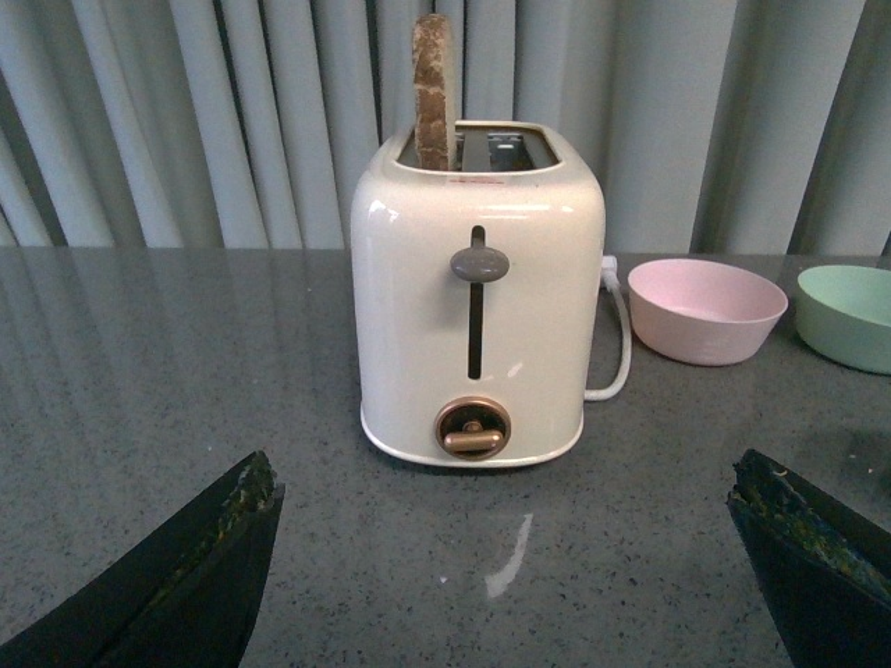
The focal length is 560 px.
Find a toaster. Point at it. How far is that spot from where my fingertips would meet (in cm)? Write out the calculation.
Where the fingertips would meet: pixel (493, 459), depth ~ 10.2 cm
Toaster: pixel (478, 258), depth ~ 22.1 cm
Forward = object depth - fingertip depth = 22.1 - 10.2 = 11.9 cm
Right of the fingertips ~ 0.4 cm
Down from the fingertips ~ -5.5 cm
Total distance = sqrt(forward**2 + right**2 + down**2) = sqrt(11.9**2 + 0.4**2 + (-5.5)**2) = 13.1 cm
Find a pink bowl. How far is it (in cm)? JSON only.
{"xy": [706, 305], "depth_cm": 48.3}
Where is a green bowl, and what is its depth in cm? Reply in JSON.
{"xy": [858, 344], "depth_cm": 40.0}
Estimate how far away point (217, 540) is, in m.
0.077
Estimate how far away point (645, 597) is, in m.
0.245
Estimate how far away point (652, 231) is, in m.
0.619
